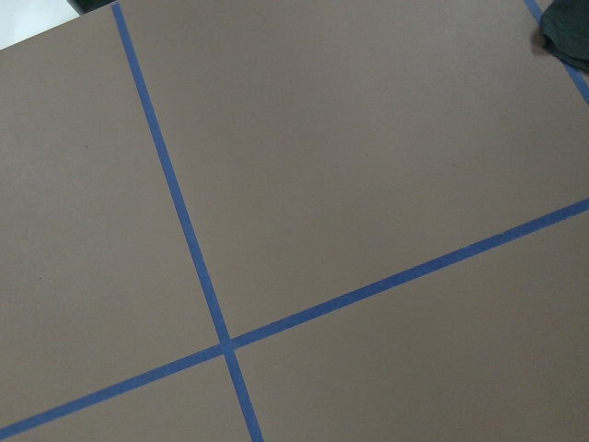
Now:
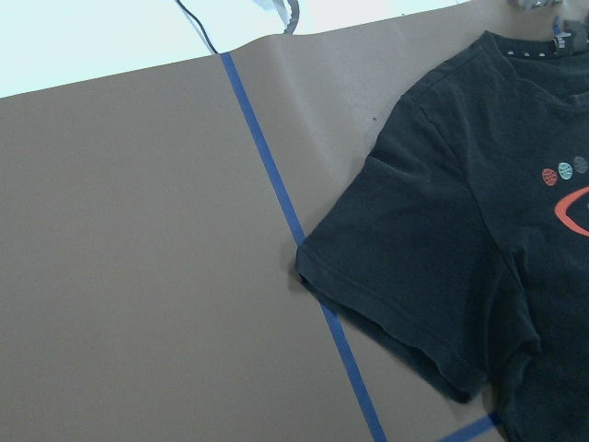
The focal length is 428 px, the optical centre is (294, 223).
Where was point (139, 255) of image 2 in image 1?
[404, 36]
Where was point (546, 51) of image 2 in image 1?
out of view
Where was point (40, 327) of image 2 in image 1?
[341, 92]
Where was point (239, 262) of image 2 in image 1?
[487, 36]
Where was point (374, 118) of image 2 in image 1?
out of view
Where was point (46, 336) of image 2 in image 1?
[347, 98]
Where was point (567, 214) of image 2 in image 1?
out of view
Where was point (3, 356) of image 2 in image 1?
[319, 113]
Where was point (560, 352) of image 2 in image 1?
out of view
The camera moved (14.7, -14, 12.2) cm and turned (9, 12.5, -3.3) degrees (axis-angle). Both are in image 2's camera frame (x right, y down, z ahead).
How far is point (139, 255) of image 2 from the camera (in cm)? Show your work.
Match in image 1: (404, 36)
Lens distortion: small
Corrected for the turn = (404, 36) rotated by (-9, -12.5, 3.3) degrees = (313, 120)
Parallax in x = 313 - 139 = 174 px
Pixels from centre = 313 - 294 = 19 px
Depth = (focal length · move right - pixels from centre · move ahead) / parallax = (428 · 14.7 - 19 · 12.2) / 174 = (6291.6 - 231.8) / 174 = 6059.8 / 174 = 34.8 cm
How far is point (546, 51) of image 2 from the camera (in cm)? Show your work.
Match in image 1: out of view, so can't triangulate
Estimated depth ≈ 50.0 cm
